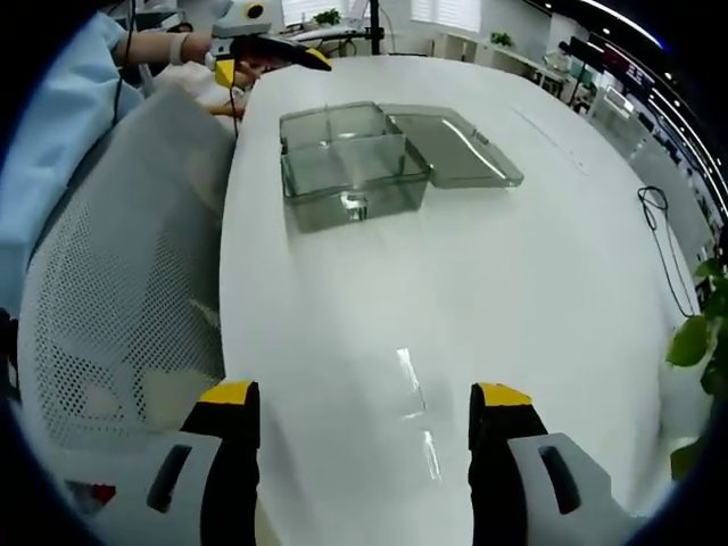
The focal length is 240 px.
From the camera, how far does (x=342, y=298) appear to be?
0.173 meters

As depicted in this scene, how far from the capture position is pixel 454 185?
18.4 cm

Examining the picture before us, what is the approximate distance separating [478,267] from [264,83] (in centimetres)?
68.7

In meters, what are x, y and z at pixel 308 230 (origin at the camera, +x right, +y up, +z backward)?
(-0.047, 0.040, -0.197)

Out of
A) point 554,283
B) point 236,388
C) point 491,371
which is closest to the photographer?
point 236,388

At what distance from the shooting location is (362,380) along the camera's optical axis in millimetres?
147

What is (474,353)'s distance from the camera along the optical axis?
0.152 metres

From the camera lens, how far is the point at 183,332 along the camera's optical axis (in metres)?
0.150

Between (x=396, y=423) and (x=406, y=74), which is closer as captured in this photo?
(x=396, y=423)

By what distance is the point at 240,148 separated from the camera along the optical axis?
10.92 inches

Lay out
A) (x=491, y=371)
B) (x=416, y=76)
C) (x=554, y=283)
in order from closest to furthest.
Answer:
(x=491, y=371) → (x=554, y=283) → (x=416, y=76)

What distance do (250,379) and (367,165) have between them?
0.209 meters

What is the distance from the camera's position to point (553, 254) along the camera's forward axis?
189 mm

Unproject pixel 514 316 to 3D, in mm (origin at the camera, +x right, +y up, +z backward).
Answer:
(119, -31, -163)

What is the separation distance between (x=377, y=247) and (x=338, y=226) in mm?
39

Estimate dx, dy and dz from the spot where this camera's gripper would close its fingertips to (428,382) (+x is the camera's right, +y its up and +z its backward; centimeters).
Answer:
(3.8, -0.8, -2.0)

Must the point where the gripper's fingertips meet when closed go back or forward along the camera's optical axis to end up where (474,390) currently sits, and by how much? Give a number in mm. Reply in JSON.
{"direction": "back", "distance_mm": 27}

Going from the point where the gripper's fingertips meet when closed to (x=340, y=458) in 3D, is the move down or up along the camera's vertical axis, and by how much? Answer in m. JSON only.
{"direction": "down", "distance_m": 0.055}

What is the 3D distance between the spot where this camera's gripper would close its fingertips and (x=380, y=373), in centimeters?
2.4

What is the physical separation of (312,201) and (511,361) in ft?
0.617

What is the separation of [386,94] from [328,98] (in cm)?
10.7

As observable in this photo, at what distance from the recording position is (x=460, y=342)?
0.513ft

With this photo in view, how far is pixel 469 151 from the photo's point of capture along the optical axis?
0.727ft

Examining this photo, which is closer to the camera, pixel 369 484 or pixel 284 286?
pixel 369 484

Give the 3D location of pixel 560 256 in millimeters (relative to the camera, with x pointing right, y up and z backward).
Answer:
(203, 22, -188)

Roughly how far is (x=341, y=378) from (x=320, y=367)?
0.053 ft

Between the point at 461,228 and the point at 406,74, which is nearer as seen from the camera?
the point at 461,228
